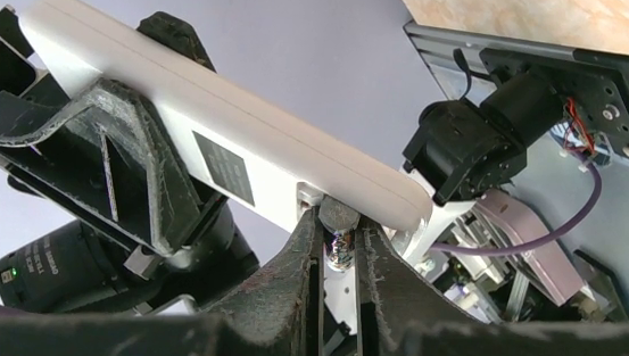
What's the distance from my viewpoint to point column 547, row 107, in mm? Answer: Point column 547, row 107 appears at a camera distance of 433 millimeters.
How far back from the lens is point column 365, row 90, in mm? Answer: Looking through the camera, point column 365, row 90 is about 741 millimeters away.
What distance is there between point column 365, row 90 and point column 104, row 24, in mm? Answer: The distance separating point column 365, row 90 and point column 104, row 24 is roughly 621 millimeters.
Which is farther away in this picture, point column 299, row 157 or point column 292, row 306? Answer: Of point column 299, row 157 and point column 292, row 306, the one farther from the camera is point column 299, row 157.
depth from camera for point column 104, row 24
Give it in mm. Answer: Point column 104, row 24 is at a depth of 143 millimeters.
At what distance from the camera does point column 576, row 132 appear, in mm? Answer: From the viewpoint of this photo, point column 576, row 132 is 475 millimeters away.
